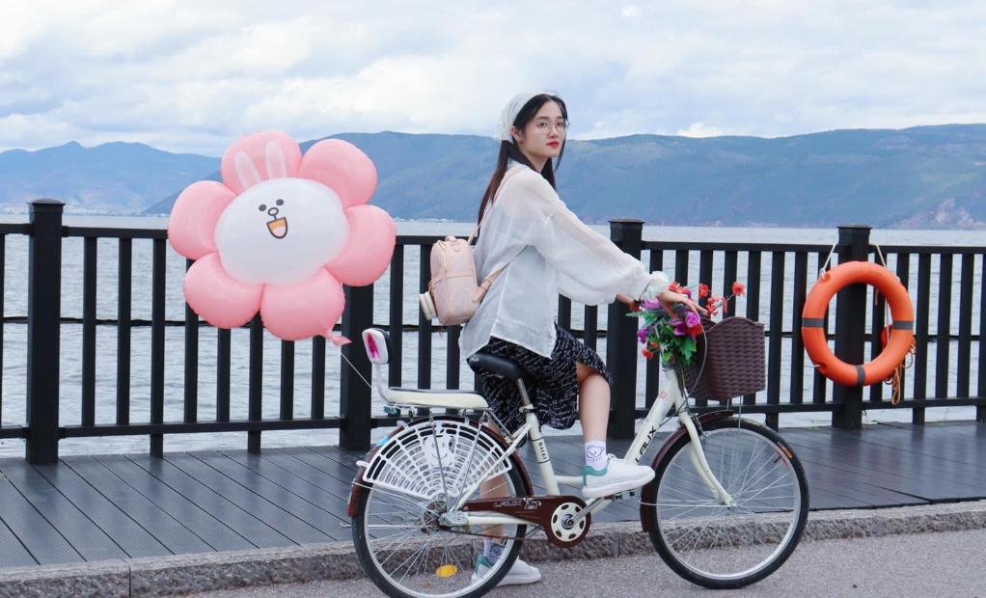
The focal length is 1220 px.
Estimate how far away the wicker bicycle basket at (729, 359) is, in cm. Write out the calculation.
Opposite edges: (724, 318), (724, 401)
Real size: about 28.5 cm
Size in pixels = 401 - 318 = 83 px
Depth = focal length * real size / size in pixels = 1220 * 28.5 / 83 = 418.9 cm
